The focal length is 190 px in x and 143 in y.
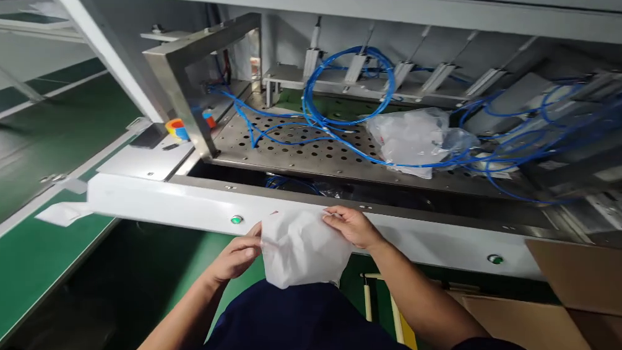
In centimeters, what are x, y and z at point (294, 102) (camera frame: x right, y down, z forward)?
(-7.2, -40.5, 79.6)

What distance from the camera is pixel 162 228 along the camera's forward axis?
1142mm

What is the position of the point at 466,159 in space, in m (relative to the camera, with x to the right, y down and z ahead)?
(0.468, -0.064, 0.649)

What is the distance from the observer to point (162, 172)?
1.789ft

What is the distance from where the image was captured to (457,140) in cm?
66.9

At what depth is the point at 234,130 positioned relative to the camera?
692 millimetres

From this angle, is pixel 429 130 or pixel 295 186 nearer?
pixel 429 130

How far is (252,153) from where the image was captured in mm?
623

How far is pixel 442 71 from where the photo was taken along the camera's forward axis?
0.660 meters

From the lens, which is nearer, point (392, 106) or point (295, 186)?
point (392, 106)

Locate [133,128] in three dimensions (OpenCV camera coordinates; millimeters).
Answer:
(-954, -330, 920)

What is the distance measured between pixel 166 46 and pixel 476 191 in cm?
92.7

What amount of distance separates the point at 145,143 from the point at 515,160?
3.914 feet

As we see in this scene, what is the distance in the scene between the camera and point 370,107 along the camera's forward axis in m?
0.910

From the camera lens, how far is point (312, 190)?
986mm

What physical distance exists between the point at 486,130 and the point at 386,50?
0.536 m

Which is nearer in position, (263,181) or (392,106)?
(392,106)

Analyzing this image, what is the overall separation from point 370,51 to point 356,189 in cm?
71.9

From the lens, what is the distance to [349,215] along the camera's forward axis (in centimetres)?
41.1

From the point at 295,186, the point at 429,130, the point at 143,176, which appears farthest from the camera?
the point at 295,186

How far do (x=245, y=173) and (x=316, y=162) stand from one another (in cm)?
48.5

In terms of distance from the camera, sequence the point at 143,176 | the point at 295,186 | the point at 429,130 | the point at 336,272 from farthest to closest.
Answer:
1. the point at 295,186
2. the point at 429,130
3. the point at 143,176
4. the point at 336,272

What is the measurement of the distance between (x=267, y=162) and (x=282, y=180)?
38.0 centimetres
